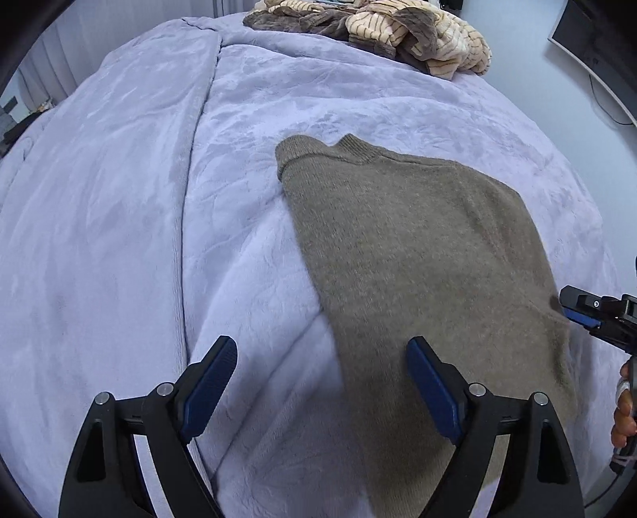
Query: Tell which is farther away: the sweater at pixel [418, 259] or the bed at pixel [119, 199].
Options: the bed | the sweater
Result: the bed
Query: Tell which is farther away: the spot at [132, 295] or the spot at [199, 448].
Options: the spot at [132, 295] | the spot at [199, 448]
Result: the spot at [132, 295]
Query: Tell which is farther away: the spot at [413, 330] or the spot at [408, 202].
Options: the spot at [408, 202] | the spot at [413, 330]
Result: the spot at [408, 202]
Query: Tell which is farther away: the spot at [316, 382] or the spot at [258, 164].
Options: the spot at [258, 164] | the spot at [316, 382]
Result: the spot at [258, 164]
